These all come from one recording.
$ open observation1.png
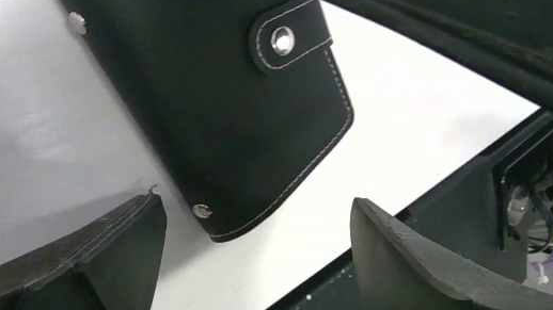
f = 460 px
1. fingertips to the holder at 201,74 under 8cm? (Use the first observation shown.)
yes
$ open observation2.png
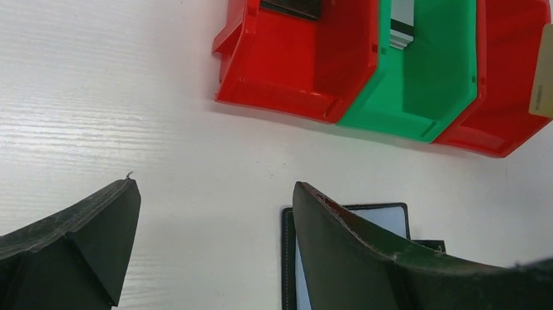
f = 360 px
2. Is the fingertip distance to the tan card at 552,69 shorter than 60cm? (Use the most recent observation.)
yes
